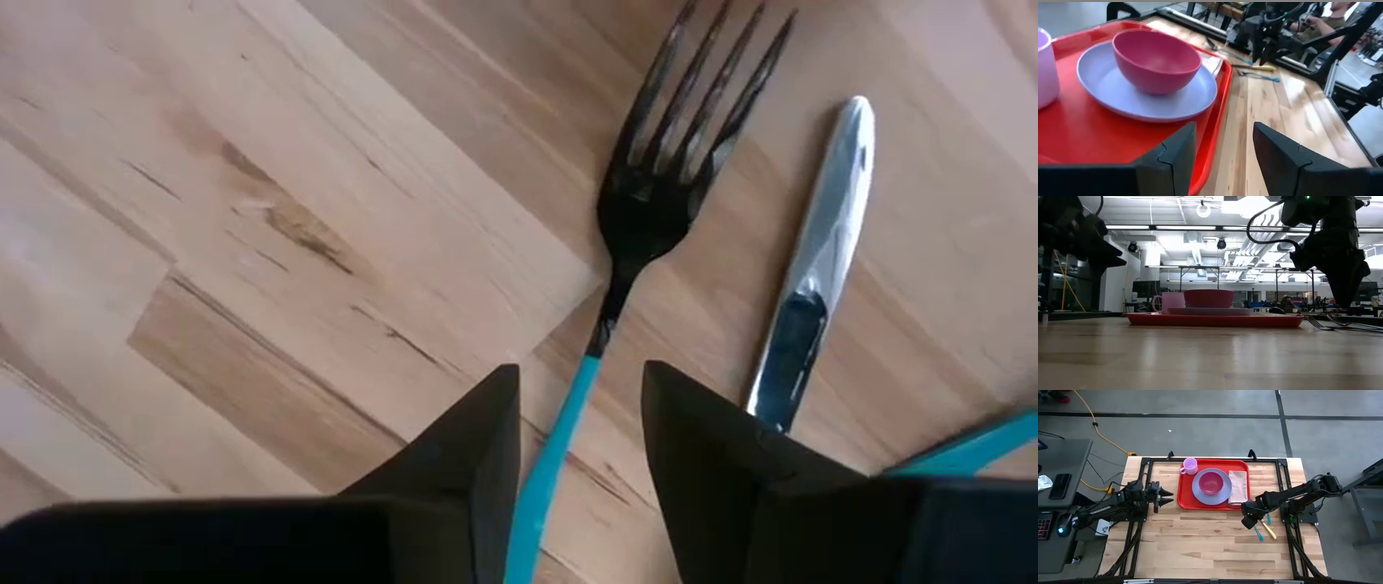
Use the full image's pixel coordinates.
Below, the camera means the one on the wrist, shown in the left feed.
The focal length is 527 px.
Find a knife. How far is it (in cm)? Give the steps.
Location: (806, 278)
Edges: (793, 256), (848, 272)
Size in the image = sqrt((848 - 793)**2 + (272 - 256)**2) = 57 px
Physical size ~ 1.5 cm
Depth = focal length * physical size / size in the image = 527 * 1.5 / 57 = 13.9 cm
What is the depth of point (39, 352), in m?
0.191
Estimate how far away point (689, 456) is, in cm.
7.7
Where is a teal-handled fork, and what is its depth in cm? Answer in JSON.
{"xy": [658, 194], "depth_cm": 13.6}
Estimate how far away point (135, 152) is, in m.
0.157
